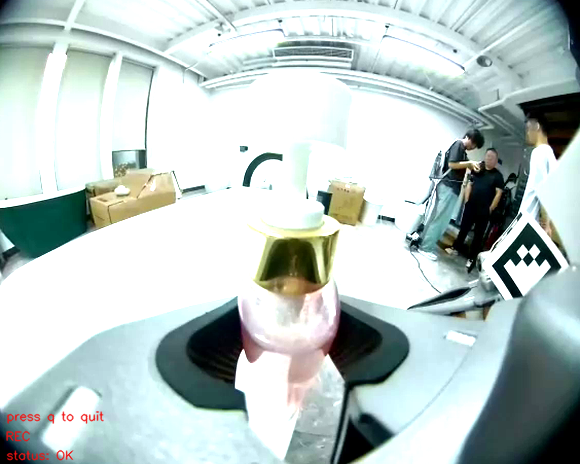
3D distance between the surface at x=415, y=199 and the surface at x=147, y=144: 5.48 m.
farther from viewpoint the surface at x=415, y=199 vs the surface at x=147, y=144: The surface at x=415, y=199.
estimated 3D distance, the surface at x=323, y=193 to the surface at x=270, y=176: 3.05 m.
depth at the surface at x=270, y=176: 3.10 m.
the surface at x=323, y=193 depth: 0.29 m.
